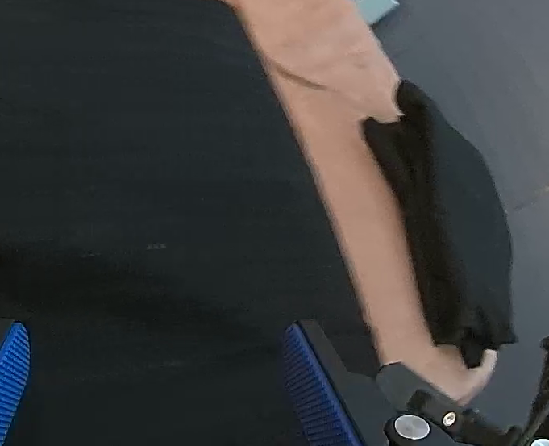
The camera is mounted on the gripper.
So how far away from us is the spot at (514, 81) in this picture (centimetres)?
It's about 138.2 cm away.

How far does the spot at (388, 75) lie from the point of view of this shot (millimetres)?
Close to 810 mm.

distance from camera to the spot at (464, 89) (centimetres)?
The depth is 149.4 cm.

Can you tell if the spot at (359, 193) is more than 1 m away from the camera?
no

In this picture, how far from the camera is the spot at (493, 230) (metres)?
The spot at (493, 230) sits about 0.610 m away.

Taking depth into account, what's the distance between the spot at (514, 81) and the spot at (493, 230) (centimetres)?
About 100.3 cm apart.

